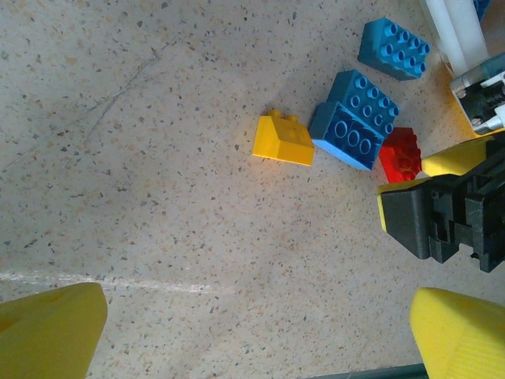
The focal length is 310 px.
Seen from the wrist camera, if the arm fetches the small blue plastic brick @ (x=391, y=50) and brings it back to the gripper's starting point, is the trip out a move to the left? Answer in JSON. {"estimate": "no"}
Is it untrue that the yellow-orange lego @ (x=282, y=140) is not left of the small blue plastic brick @ (x=391, y=50)? Answer in JSON. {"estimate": "yes"}
